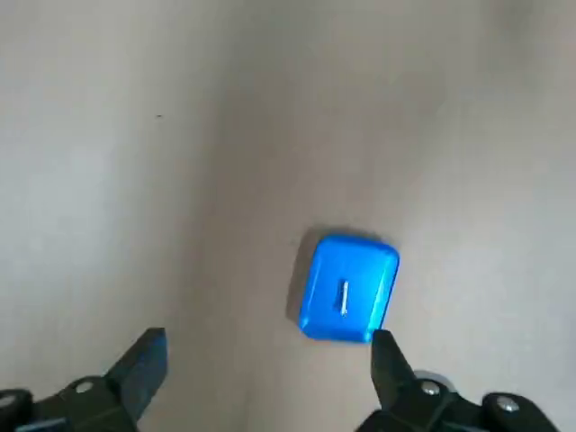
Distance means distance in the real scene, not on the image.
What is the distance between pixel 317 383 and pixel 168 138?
0.29m

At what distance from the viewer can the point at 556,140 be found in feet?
1.20

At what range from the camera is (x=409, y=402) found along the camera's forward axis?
0.09 meters

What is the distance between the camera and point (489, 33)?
332 mm

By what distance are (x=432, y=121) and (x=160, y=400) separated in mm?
390

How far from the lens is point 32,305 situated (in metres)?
0.31

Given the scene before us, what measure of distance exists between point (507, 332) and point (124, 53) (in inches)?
19.01

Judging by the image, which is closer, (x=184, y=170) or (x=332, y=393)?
(x=184, y=170)

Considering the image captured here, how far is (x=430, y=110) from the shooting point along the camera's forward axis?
1.104 ft

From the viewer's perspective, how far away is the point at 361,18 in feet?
1.02

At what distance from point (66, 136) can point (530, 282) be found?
49.2cm

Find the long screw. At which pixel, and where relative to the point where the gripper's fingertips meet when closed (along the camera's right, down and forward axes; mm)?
[344,298], offset (61, 23, 178)

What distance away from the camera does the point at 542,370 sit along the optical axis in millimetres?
415

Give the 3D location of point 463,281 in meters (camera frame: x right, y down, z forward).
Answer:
(0.190, 0.066, 0.378)

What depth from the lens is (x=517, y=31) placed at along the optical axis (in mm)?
337

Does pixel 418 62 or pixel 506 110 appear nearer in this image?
pixel 418 62

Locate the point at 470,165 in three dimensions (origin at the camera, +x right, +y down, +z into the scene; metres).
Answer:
(0.184, -0.057, 0.354)

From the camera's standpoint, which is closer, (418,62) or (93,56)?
(93,56)
